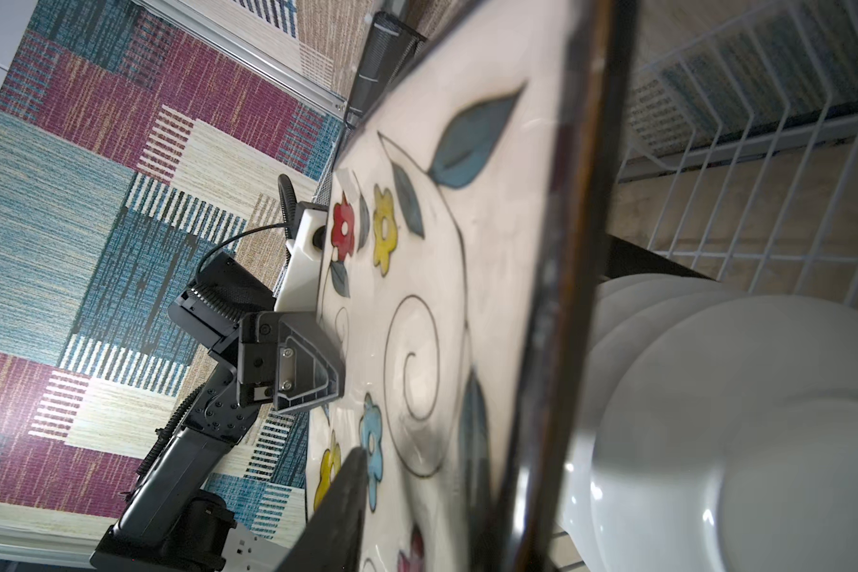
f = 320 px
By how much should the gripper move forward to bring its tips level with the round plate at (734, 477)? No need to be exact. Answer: 0.03 meters.
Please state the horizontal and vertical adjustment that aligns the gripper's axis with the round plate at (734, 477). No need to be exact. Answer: Right by 0.14 meters, down by 0.05 meters.
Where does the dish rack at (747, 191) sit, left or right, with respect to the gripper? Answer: Right.
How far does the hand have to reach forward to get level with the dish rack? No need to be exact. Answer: 0.26 meters.
